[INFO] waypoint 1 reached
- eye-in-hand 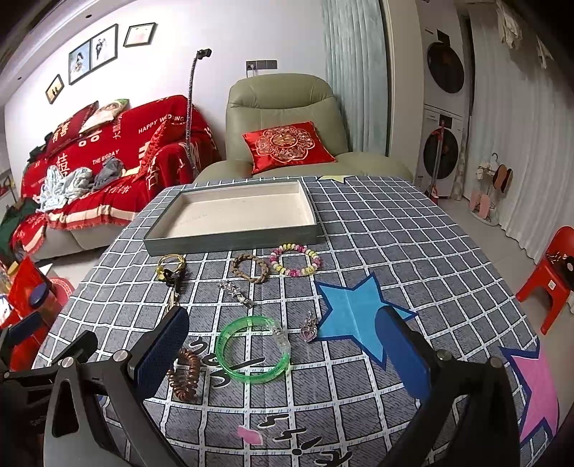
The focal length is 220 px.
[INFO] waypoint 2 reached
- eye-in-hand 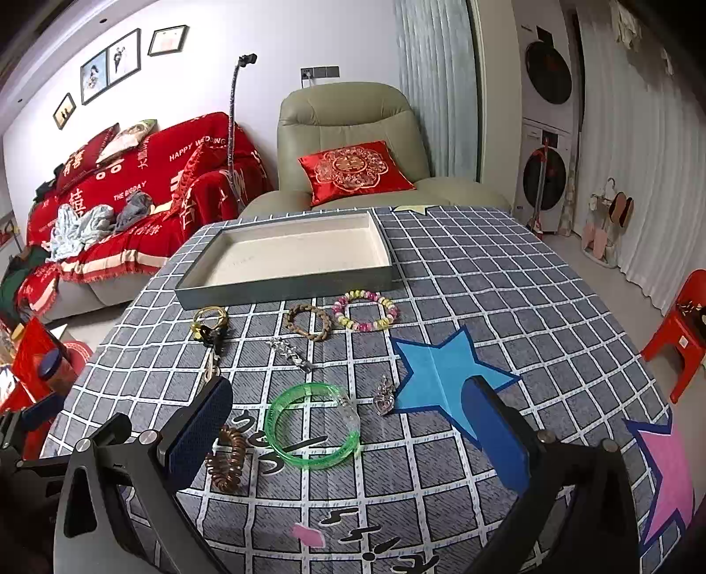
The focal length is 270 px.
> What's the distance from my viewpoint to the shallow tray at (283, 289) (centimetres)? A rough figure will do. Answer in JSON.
{"result_cm": 33}
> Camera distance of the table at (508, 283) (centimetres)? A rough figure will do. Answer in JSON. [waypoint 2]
{"result_cm": 33}
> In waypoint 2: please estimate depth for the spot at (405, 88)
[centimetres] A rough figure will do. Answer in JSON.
{"result_cm": 134}
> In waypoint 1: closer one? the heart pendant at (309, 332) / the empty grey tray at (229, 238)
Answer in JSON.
{"result": "heart pendant"}
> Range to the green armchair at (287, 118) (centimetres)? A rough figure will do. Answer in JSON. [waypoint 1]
{"result_cm": 122}
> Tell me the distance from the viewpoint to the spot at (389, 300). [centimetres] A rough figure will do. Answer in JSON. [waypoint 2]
{"result_cm": 31}
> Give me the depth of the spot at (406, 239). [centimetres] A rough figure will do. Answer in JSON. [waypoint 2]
{"result_cm": 45}
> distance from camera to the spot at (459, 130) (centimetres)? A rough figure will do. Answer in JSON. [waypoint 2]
{"result_cm": 102}
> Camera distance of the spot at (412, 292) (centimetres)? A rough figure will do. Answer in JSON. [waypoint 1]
{"result_cm": 25}
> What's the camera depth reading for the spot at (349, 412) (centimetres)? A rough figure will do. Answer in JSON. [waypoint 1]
{"result_cm": 14}
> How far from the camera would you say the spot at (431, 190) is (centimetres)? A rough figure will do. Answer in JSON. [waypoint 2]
{"result_cm": 96}
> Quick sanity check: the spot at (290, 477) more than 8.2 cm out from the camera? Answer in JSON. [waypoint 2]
{"result": true}
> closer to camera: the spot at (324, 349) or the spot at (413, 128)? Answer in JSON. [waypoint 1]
{"result": "spot at (324, 349)"}
